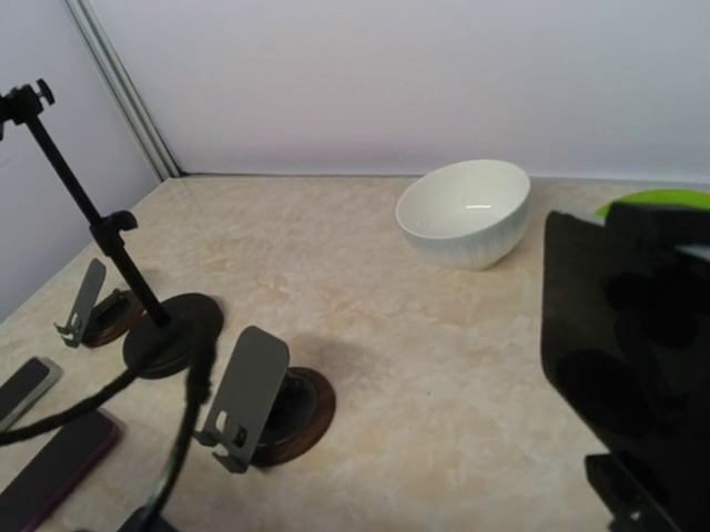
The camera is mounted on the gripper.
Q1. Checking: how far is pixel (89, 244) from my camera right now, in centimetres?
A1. Roughly 86.0 cm.

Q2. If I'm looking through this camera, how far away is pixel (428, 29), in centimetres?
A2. Somewhere near 56.8 cm.

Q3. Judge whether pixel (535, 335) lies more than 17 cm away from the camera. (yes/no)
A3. yes

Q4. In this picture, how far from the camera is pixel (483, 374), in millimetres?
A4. About 405 mm from the camera.

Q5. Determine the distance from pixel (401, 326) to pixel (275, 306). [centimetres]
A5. It's about 14.4 cm.

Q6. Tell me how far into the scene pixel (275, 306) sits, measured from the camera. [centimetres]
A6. I'd estimate 55.8 cm.

